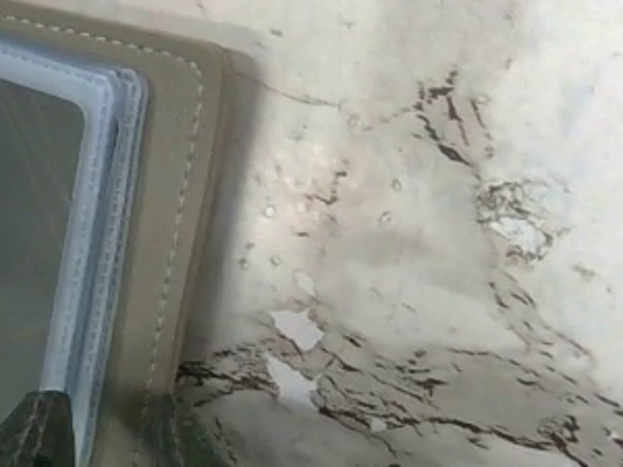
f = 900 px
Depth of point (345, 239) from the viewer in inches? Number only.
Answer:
5.7
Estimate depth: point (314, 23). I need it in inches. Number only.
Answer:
5.5
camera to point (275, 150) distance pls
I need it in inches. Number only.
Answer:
5.7
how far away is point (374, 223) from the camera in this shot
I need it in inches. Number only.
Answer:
5.6
